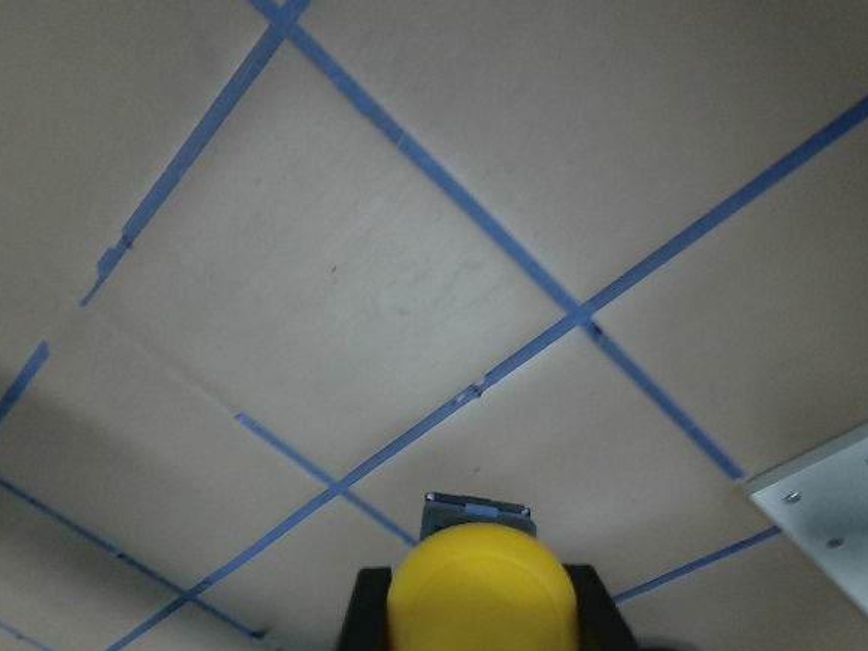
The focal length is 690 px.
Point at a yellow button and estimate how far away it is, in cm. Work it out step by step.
Pixel: (481, 600)
Edges: (389, 620), (575, 620)
Size in pixels = 575 - 389 = 186 px
Physical size: about 3.8 cm
Depth = focal length * physical size / size in pixels = 690 * 3.8 / 186 = 14.1 cm
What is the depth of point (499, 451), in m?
0.524
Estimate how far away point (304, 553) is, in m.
0.627
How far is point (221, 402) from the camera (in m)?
0.529
